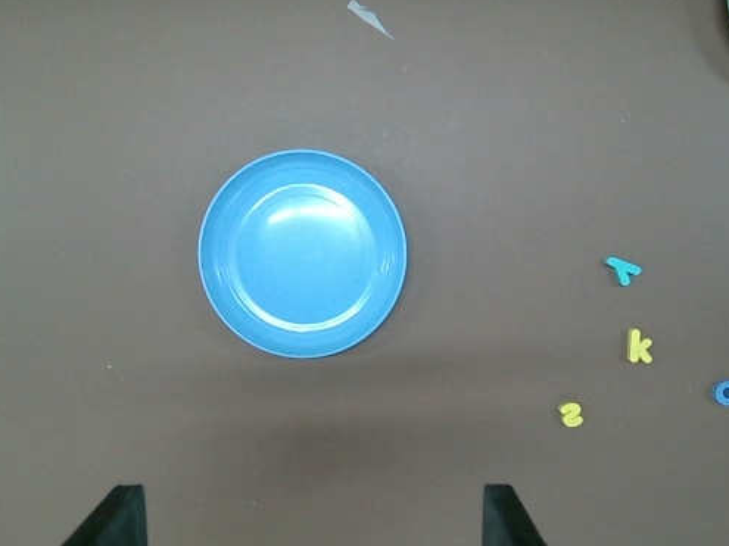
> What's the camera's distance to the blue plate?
Approx. 56.0 centimeters
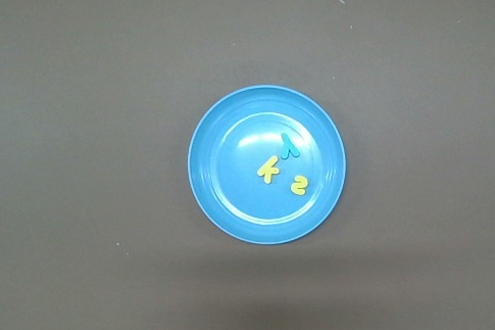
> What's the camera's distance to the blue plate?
Approx. 51.8 centimeters
